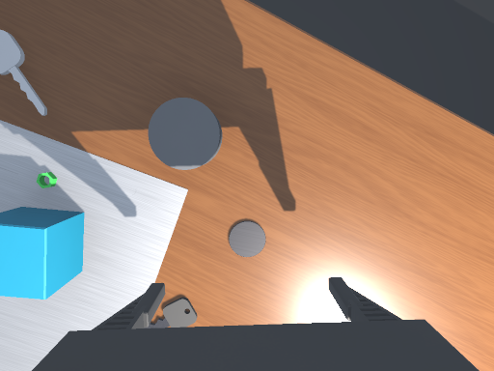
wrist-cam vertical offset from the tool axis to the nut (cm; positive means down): -5.4
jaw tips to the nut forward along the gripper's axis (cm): 4.0
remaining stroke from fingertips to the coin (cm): 4.0
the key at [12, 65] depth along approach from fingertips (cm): 3.8
